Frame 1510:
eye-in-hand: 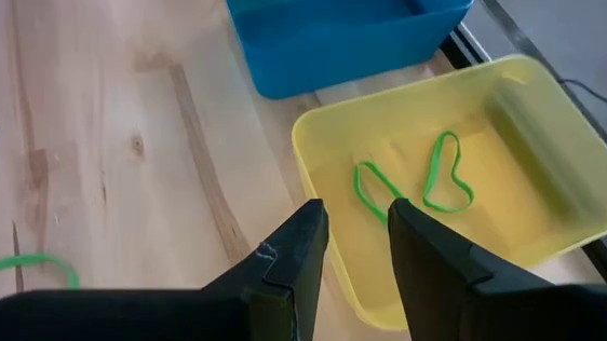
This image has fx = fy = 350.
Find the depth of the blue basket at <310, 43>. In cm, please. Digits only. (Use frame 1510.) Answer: 23.7
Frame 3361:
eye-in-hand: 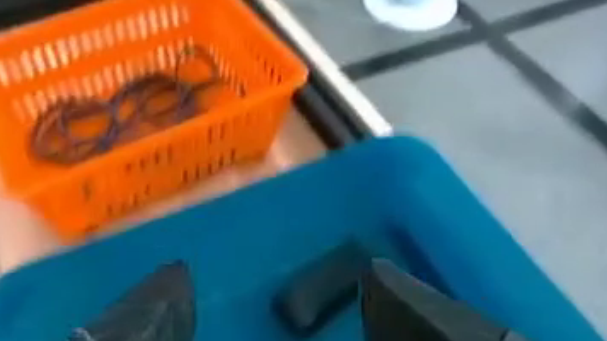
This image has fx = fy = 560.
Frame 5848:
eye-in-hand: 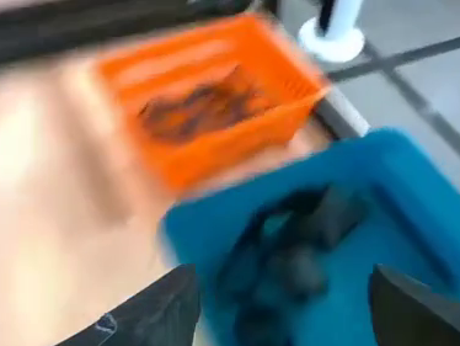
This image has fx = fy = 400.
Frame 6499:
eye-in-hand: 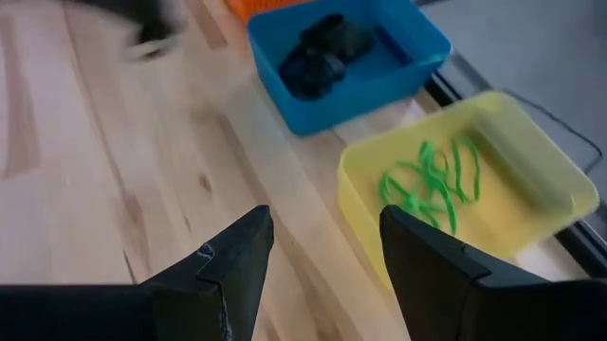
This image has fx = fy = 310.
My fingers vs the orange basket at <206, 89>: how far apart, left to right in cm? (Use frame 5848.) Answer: left 5.3
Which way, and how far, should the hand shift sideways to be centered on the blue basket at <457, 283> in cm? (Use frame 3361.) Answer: right 8.4
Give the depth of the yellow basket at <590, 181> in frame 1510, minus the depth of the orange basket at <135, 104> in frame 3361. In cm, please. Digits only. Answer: -10.3
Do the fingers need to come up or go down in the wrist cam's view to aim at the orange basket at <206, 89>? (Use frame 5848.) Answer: up
